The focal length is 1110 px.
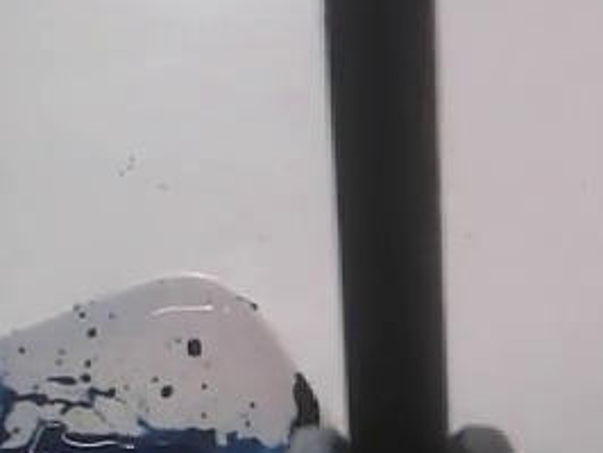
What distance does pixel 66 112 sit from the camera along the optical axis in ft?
1.382

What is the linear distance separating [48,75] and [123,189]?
0.065m

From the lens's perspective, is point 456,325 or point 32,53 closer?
point 456,325

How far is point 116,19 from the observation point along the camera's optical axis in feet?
1.461

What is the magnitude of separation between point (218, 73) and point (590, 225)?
0.494ft

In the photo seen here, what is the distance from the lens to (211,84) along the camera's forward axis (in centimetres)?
42.2

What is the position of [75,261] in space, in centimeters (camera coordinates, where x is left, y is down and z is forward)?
(7.6, 1.2, 38.4)

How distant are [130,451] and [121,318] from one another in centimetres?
4.5

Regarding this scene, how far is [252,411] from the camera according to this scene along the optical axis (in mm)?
339

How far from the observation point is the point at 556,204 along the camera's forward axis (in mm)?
376

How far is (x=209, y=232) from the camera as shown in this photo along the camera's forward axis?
385 millimetres

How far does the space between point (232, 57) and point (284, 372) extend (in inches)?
5.42

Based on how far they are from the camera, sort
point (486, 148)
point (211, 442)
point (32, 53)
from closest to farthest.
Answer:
point (211, 442) < point (486, 148) < point (32, 53)

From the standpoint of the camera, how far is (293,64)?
0.423m

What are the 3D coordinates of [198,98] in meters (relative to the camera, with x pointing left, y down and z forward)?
(0.038, -0.048, 0.419)

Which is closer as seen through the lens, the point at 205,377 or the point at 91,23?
the point at 205,377

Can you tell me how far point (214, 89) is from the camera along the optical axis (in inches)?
16.54
